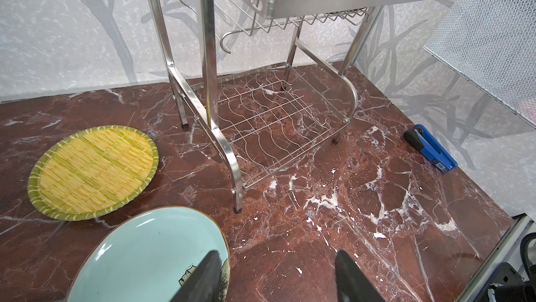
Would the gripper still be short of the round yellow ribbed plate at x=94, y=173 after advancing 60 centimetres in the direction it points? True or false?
False.
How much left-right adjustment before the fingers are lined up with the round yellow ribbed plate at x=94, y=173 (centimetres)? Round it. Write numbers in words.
Left: thirty-three centimetres.
